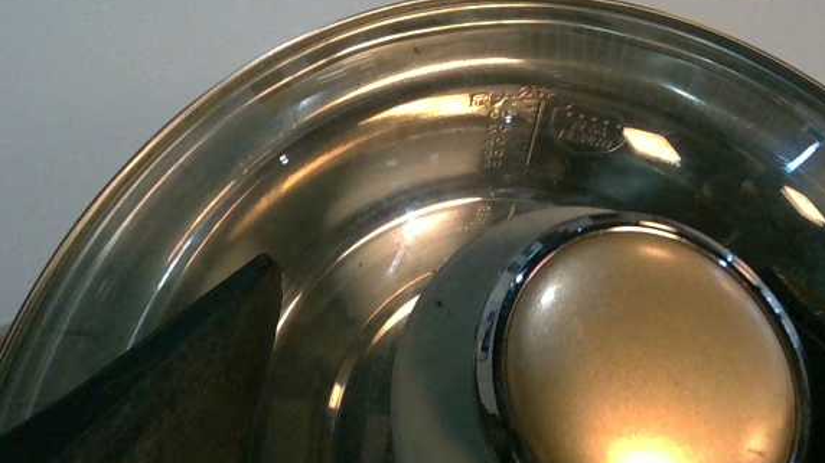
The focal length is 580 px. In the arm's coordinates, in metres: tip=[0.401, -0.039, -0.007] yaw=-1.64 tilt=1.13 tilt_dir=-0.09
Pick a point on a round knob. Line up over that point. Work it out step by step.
Round knob: at (645, 364)
Spot straight below the gripper: (510, 281)
Error right in the picture ~ 0.013 m
Error up in the picture ~ -0.020 m
Picture right, in the arm's axes = (cos(yaw), sin(yaw)) = (cos(-1.64), sin(-1.64)) = (-0.069, -0.998)
Picture up, in the arm's axes = (-sin(yaw), cos(yaw)) = (0.998, -0.069)
Move = error right * picture right + error up * picture up = 0.013 * (-0.069, -0.998) + (-0.020) * (0.998, -0.069) = (-0.021, -0.012) m
New position = tip + move = (0.401, -0.039) + (-0.021, -0.012) = (0.380, -0.051) m
Length of the move = sqrt((-0.021)**2 + (-0.012)**2) = 0.024 m
Lined up before moving (within 0.02 m)? 0.024 >= 0.02, so no
